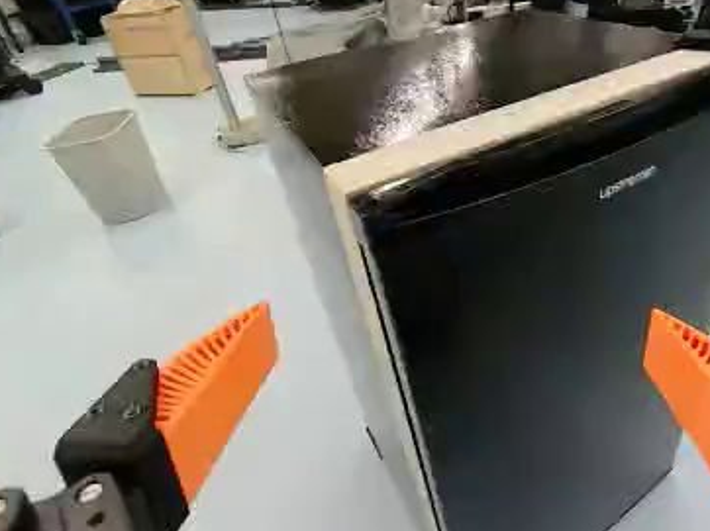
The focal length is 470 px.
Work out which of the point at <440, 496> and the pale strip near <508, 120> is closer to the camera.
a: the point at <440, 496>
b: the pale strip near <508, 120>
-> b: the pale strip near <508, 120>
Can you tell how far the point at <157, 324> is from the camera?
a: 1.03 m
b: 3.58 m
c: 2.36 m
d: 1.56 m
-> d: 1.56 m
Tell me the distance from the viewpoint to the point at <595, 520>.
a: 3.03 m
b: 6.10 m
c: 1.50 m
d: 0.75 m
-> d: 0.75 m
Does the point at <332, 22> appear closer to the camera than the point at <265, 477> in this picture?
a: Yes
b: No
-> b: No
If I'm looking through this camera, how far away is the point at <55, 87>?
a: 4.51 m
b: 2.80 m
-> a: 4.51 m
